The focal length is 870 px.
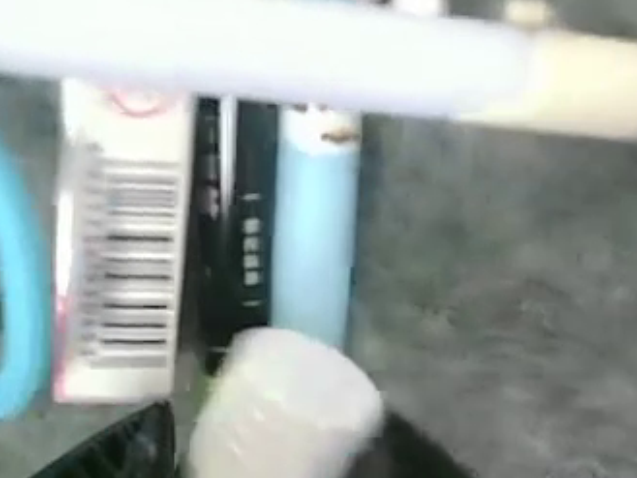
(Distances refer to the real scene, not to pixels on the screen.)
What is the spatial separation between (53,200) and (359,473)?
57 mm

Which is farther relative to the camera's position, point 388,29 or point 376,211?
point 376,211

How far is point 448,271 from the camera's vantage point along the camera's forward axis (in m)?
0.131

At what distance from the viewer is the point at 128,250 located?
109 millimetres

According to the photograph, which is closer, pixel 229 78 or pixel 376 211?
pixel 229 78

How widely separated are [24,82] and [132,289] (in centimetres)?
3.3

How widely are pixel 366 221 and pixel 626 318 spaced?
0.139ft

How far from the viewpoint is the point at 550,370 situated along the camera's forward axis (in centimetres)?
13.6

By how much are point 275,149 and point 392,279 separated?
0.028 metres

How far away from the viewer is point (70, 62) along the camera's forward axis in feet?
0.313

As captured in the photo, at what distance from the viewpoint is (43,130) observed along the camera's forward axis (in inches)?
4.71

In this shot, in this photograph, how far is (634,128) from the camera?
0.111m

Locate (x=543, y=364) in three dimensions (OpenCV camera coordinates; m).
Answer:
(0.034, 0.019, 0.136)

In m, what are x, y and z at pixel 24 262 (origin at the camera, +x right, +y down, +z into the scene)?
(-0.034, 0.003, 0.099)

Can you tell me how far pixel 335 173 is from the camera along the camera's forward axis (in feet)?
0.380

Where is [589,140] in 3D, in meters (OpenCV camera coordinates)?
(0.038, -0.014, 0.128)

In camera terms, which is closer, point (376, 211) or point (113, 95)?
point (113, 95)

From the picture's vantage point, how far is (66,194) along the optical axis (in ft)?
0.348

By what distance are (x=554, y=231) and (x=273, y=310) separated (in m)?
0.043

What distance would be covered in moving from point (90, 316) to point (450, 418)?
59 millimetres

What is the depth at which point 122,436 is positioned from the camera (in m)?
0.115
